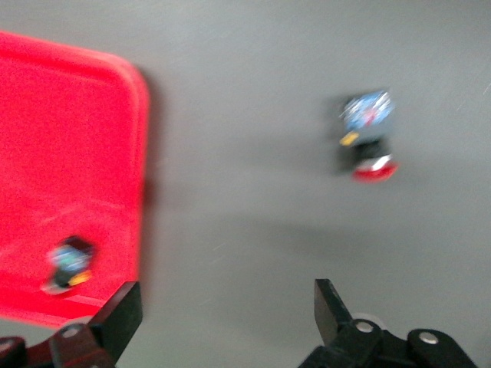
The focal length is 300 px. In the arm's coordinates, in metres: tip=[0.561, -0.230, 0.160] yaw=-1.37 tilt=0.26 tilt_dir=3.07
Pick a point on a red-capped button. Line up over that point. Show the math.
Red-capped button: pixel (374, 172)
Where the gripper would land: (248, 195)
Gap right in the image ≈ 0.120 m
Gap up in the image ≈ 0.034 m
Image right, in the arm's axes = (cos(yaw), sin(yaw)) = (cos(-1.37), sin(-1.37)) = (0.199, -0.980)
Image up, in the arm's axes = (-sin(yaw), cos(yaw)) = (0.980, 0.199)
Move = gap right × image right + gap up × image up = 0.120 × (0.199, -0.980) + 0.034 × (0.980, 0.199) = (0.057, -0.111) m
New position = tip + move = (0.561, -0.230) + (0.057, -0.111) = (0.618, -0.341) m
Distance to move = √(0.057² + (-0.111)²) = 0.125 m
Already lined up (within 0.02 m)? 0.125 ≥ 0.02, so no
